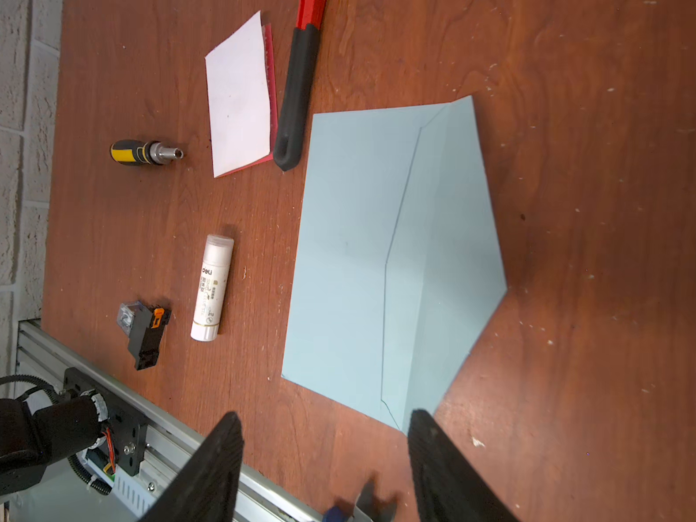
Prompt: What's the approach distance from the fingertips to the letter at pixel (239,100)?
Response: About 27.0 cm.

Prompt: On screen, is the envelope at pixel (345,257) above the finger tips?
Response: Yes.

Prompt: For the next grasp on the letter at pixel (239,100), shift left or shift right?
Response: Left.

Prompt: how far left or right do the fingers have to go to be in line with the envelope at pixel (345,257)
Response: Right by 2.0 cm.

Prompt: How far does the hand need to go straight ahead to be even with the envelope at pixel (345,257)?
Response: About 15.5 cm.

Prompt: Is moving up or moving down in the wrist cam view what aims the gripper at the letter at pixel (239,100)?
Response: Up.

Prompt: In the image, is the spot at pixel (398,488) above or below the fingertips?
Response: Below.

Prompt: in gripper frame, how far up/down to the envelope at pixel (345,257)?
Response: Down by 2.1 cm.

